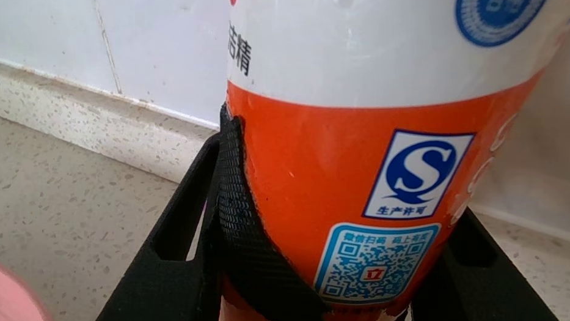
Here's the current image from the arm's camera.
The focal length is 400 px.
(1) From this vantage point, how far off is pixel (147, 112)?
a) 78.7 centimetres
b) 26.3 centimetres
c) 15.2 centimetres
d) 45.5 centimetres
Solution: b
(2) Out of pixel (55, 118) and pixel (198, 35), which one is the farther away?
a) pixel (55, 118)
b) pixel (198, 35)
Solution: a
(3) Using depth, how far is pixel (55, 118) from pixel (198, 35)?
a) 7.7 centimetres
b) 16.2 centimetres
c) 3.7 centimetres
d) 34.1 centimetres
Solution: b
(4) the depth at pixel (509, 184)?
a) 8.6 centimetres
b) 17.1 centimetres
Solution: b
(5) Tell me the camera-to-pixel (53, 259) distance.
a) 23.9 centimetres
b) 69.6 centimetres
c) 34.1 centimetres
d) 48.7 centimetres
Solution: a
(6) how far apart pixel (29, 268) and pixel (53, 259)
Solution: 1.4 centimetres
